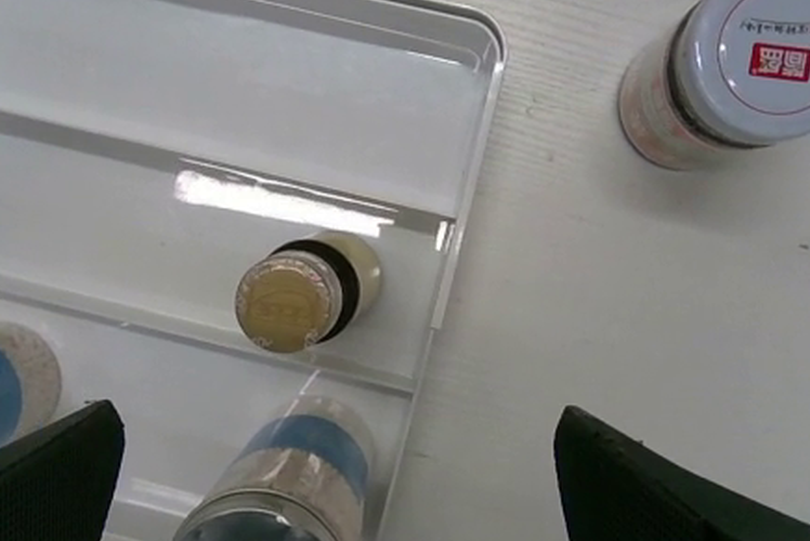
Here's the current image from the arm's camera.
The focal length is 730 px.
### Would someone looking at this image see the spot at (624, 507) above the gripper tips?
No

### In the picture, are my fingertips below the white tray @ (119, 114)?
Yes

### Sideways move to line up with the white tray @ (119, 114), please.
4.5 in to the left

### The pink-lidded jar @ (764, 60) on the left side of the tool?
No

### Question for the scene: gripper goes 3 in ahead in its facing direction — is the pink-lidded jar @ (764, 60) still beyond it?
Yes

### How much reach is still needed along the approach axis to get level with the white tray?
About 8.8 in

